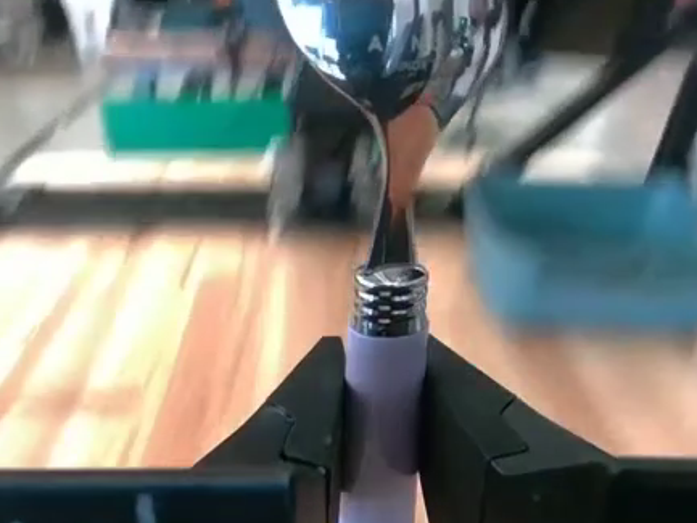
<question>how about the surface at x=441, y=391, is it farther than 4 centimeters from the camera</question>
<answer>Yes.</answer>
<question>What depth would a depth sensor at the camera report for the surface at x=403, y=144? In centimeters, please. A rough figure will do.</question>
<answer>It's 9 centimeters away.</answer>
<question>I want to know how far the surface at x=371, y=417 is from the camera. In centimeters, please. A rough figure will do.</question>
<answer>It's roughly 8 centimeters from the lens.</answer>
